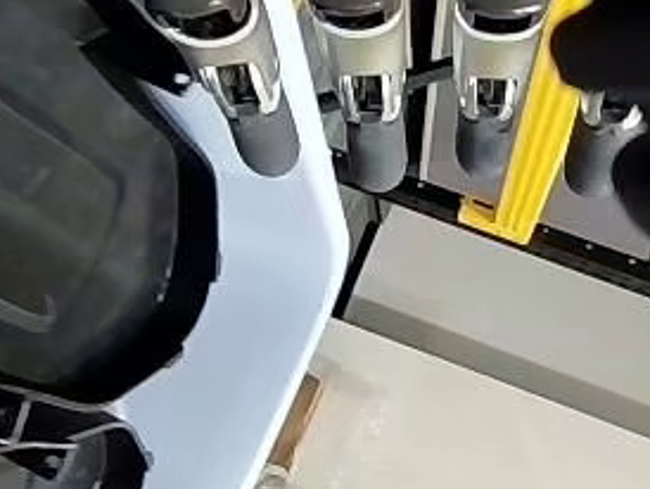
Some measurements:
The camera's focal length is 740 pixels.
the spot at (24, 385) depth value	35 cm.
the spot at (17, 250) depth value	33 cm.
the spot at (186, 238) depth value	42 cm.
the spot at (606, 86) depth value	7 cm.
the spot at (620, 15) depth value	7 cm.
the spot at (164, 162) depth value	40 cm.
